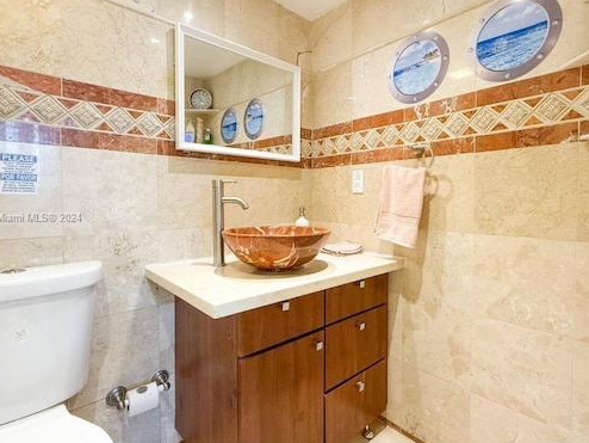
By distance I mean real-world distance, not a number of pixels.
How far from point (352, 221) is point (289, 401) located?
944 millimetres

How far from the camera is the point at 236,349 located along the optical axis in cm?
97

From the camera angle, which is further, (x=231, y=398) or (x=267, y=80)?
(x=267, y=80)

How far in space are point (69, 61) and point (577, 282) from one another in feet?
6.27

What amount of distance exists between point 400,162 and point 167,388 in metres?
1.45

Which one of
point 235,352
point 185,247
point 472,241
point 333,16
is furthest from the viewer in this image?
point 333,16

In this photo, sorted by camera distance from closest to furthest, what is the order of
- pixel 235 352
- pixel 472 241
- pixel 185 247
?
pixel 235 352 < pixel 472 241 < pixel 185 247

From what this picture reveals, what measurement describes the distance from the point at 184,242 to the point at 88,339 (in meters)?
0.50

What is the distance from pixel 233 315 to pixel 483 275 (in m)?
0.97

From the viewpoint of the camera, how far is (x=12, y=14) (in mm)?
1056

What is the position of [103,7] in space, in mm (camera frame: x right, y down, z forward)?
(-722, -809, 1199)

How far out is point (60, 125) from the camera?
3.73 feet

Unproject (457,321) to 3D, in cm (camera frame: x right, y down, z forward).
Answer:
(69, 42, 128)

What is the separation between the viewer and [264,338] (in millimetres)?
1014

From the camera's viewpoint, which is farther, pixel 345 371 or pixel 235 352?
pixel 345 371

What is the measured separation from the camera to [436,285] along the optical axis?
4.40ft

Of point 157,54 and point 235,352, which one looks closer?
point 235,352

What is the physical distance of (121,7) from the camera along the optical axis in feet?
4.05

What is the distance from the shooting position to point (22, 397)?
3.21 feet

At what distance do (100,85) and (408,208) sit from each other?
4.33 feet

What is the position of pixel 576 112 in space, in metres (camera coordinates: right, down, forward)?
(0.92, -0.35, 0.96)

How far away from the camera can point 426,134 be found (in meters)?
1.35

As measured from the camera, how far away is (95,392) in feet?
4.07
